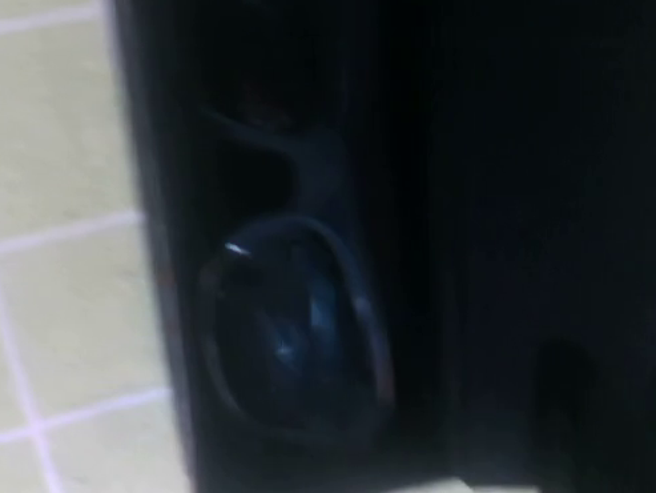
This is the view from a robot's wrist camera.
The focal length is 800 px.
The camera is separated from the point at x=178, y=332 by 174 mm.
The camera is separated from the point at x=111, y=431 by 204 mm.
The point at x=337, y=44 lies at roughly 166 mm from the camera.
